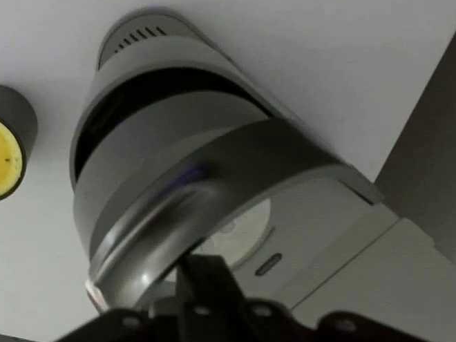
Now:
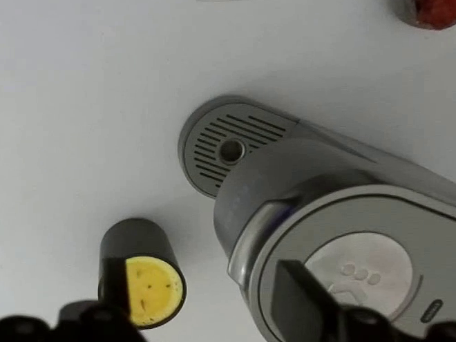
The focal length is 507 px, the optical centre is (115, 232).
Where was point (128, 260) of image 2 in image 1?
out of view
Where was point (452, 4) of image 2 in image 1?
out of view
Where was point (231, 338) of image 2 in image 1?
[83, 257]
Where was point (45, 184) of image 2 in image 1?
out of view
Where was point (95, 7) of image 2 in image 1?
out of view
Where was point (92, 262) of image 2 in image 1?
out of view
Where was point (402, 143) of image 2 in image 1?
[307, 94]
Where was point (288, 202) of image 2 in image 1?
moved
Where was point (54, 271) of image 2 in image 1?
out of view
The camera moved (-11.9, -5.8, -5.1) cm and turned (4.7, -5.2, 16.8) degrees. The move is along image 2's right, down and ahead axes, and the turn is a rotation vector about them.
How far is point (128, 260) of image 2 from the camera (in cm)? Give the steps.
Same point in image 1: out of view, so can't triangulate
Estimated depth ≈ 50.8 cm
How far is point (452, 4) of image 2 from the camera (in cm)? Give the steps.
Same point in image 1: out of view, so can't triangulate
Estimated depth ≈ 44.3 cm
